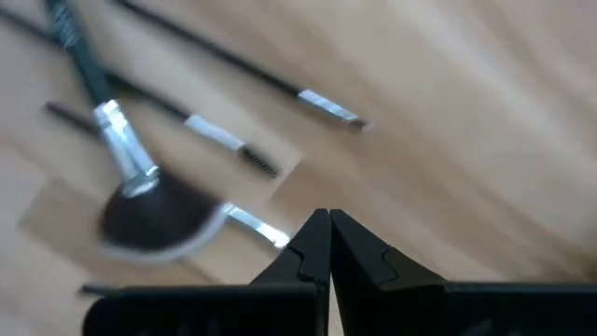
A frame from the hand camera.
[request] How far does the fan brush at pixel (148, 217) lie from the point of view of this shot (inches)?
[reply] 6.6 inches.
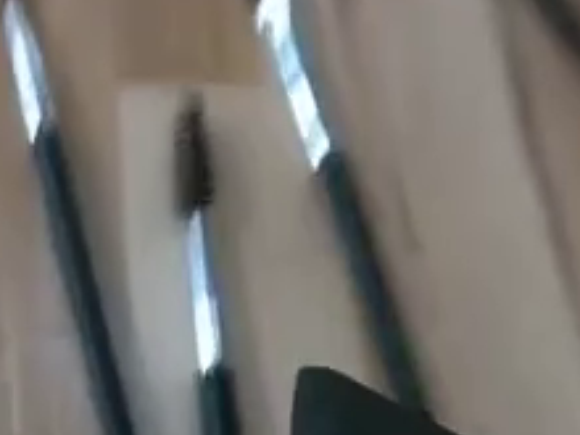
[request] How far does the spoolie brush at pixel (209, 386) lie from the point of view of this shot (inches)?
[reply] 6.1 inches.
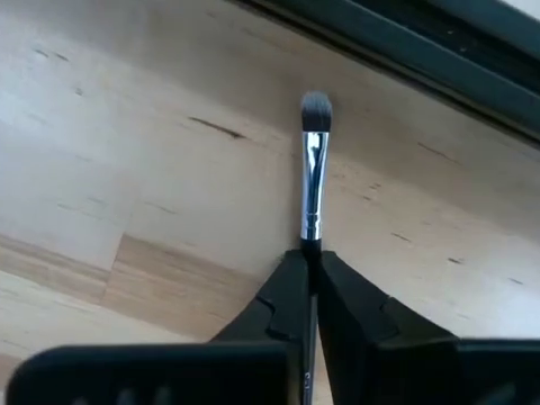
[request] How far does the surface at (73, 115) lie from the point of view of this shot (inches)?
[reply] 3.4 inches.
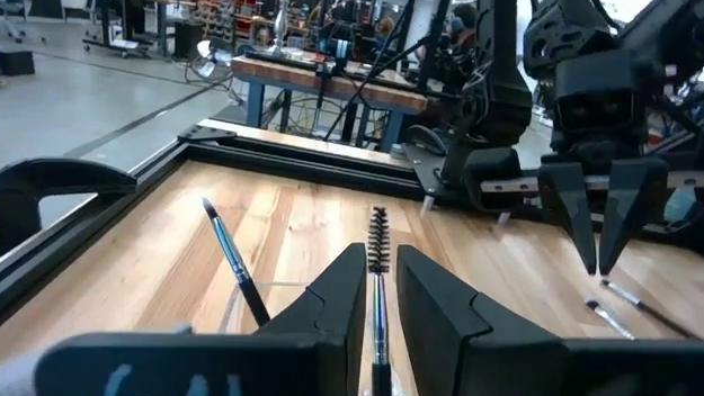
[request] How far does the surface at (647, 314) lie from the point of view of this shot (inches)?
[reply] 13.8 inches.
